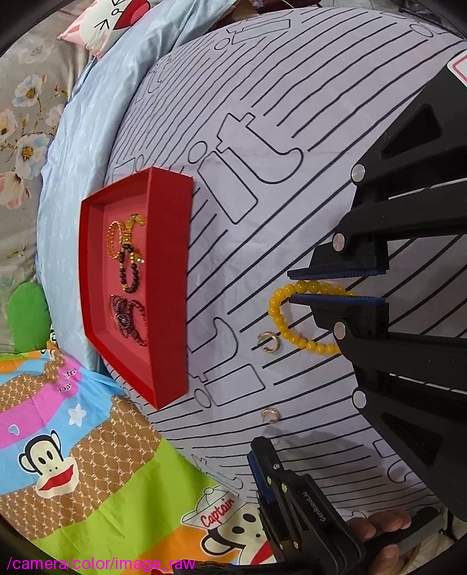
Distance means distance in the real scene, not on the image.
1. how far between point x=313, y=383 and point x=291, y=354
3.1 centimetres.
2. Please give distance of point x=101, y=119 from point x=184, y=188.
34.2 centimetres.
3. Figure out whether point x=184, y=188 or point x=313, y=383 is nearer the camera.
Point x=313, y=383.
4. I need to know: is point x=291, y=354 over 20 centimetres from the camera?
No.
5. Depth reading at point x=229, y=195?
17.6 centimetres.
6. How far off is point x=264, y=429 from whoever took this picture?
19.0 centimetres.
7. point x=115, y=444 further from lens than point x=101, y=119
Yes.
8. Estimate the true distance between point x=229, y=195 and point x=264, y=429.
22.4 centimetres.
